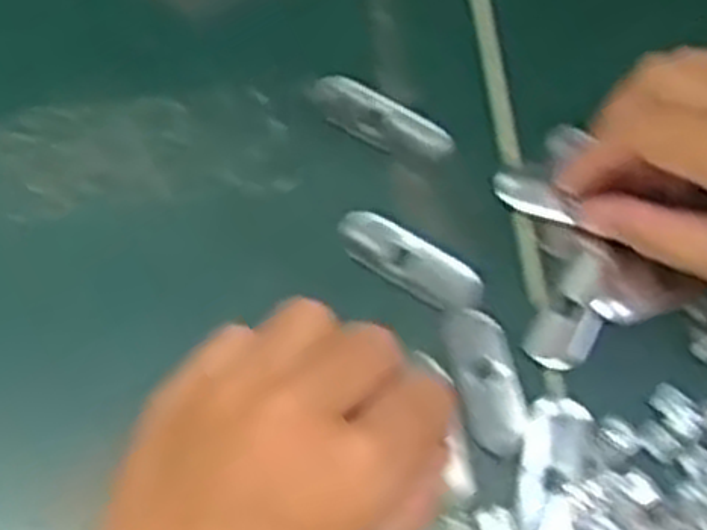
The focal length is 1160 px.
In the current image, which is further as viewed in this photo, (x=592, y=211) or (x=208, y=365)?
(x=592, y=211)

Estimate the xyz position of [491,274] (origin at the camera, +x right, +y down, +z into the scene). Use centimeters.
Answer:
(4.8, 0.3, 41.7)

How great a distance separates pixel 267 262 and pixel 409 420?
113 millimetres

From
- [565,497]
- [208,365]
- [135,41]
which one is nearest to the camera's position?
[208,365]

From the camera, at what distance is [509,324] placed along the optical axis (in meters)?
0.411

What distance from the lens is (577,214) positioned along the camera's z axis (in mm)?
425

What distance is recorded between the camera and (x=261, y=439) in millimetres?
320

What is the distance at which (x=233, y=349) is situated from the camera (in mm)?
347

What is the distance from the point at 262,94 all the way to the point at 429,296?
0.320ft

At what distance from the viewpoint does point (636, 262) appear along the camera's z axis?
1.378 ft

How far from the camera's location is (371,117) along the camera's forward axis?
432 millimetres

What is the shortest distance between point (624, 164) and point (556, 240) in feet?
0.125

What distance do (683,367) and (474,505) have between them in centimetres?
8.9

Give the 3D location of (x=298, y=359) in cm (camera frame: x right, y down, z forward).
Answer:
(-1.6, 2.8, 34.0)

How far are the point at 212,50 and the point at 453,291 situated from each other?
0.127 metres

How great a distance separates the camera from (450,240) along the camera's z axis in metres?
0.419

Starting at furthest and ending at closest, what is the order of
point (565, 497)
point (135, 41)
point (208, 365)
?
point (135, 41) → point (565, 497) → point (208, 365)

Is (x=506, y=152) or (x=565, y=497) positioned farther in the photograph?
(x=506, y=152)

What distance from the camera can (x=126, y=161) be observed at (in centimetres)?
41.6

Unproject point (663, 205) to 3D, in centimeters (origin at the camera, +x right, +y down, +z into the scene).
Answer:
(10.4, -2.0, 40.4)

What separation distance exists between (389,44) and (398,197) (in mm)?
66

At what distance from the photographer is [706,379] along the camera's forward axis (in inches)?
16.29
